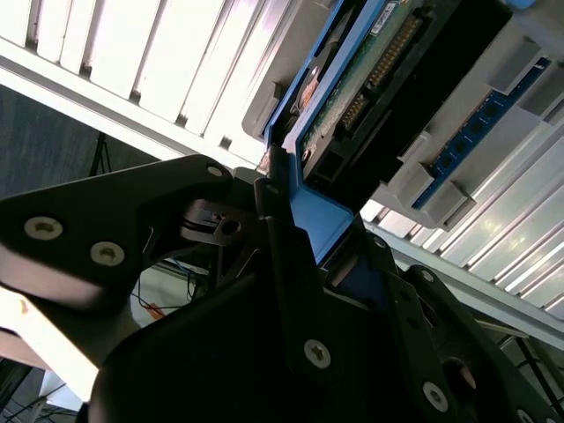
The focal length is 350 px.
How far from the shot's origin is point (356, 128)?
12.0 centimetres

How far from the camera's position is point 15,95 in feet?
3.330

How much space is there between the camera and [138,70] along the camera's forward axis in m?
0.261

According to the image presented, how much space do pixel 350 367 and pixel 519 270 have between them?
14.64 inches

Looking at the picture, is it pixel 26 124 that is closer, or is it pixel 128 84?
pixel 128 84

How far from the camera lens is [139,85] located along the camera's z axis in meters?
0.268

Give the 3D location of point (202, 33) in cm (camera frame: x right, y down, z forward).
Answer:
(-5.6, -12.5, 24.7)

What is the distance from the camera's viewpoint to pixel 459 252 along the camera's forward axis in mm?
347

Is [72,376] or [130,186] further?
[130,186]

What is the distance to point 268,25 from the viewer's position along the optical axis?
0.798 ft

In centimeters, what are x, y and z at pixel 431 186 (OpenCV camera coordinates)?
(12.0, -1.8, 27.8)

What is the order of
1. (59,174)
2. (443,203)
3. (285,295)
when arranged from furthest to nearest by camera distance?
(59,174) > (443,203) > (285,295)

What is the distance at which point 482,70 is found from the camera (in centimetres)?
25.0

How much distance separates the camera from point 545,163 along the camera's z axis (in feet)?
0.971

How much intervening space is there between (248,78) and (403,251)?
0.220m

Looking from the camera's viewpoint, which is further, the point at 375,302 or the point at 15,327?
the point at 375,302

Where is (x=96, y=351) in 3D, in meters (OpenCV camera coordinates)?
(-0.033, 0.025, 0.061)

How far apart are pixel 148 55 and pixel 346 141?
0.201m

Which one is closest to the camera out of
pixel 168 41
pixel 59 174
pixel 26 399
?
pixel 168 41

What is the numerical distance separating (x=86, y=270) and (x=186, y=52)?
23.0 centimetres

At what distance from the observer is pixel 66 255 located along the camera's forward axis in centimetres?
6.4

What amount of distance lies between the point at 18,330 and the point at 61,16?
10.05 inches

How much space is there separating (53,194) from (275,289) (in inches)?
2.04
